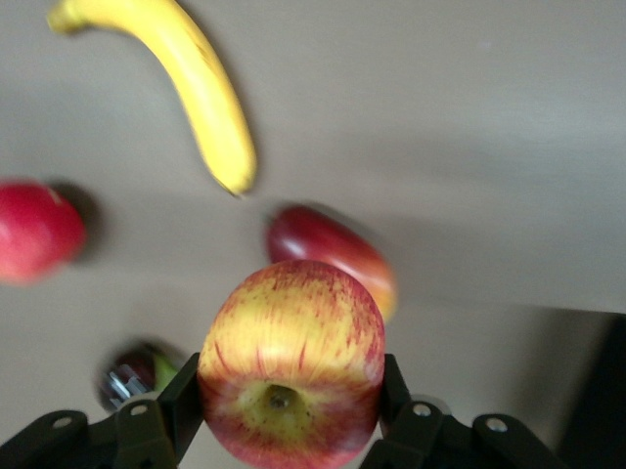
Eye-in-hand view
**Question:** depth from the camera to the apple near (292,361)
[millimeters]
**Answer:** Estimated at 116 millimeters.

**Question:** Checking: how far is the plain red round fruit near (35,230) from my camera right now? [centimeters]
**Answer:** 27.4 centimeters.

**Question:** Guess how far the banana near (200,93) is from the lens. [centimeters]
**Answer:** It's roughly 26.1 centimeters from the lens.

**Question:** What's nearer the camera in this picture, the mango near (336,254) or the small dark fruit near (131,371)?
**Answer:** The mango, I think.

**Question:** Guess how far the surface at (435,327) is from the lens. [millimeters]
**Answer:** About 352 millimeters.

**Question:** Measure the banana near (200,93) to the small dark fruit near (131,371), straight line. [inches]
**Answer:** Roughly 9.3 inches.

